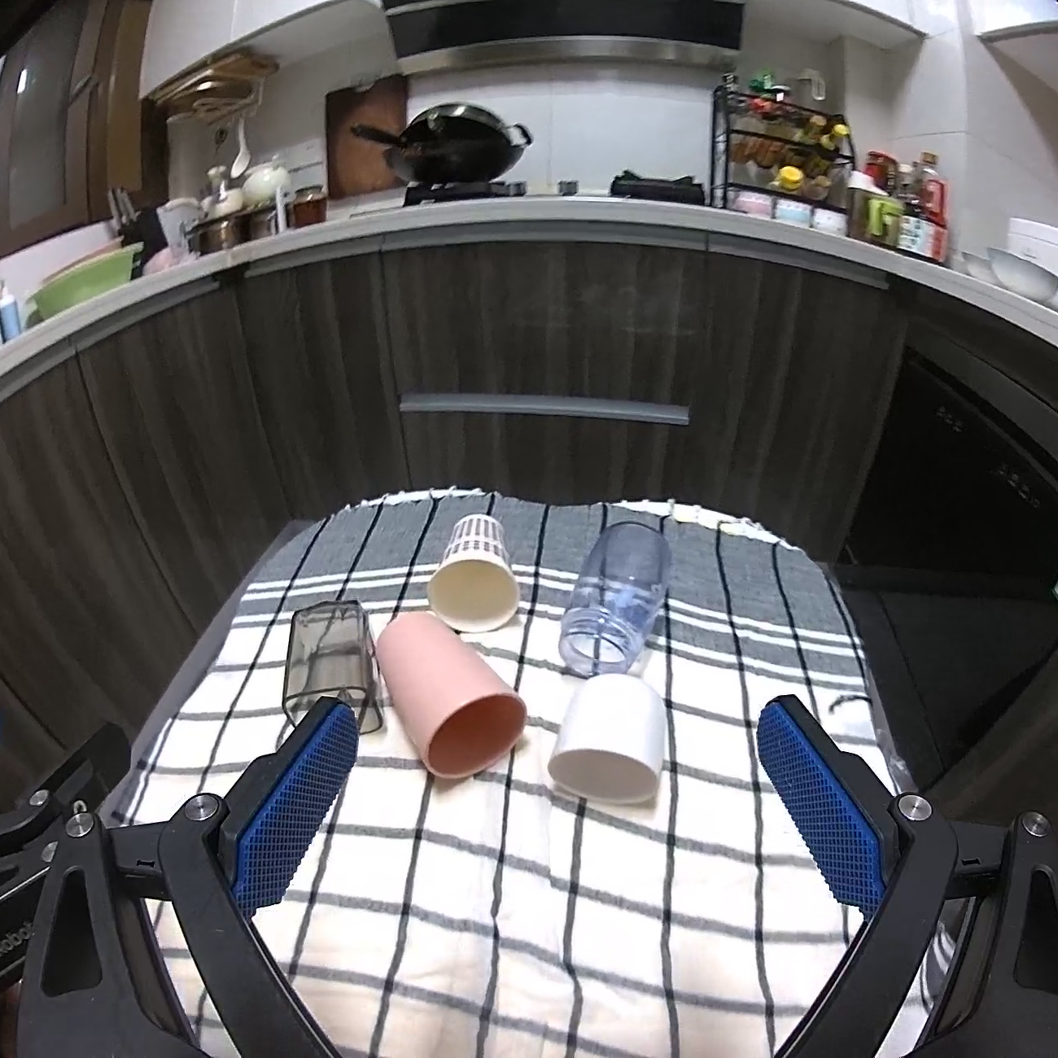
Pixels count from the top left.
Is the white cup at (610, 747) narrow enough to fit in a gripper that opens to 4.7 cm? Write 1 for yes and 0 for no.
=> 0
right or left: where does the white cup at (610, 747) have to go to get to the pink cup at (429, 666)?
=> Left
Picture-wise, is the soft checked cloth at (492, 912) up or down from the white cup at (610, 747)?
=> Down
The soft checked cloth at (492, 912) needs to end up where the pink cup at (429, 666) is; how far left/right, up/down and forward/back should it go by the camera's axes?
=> Left 4.3 cm, up 13.6 cm, forward 6.7 cm
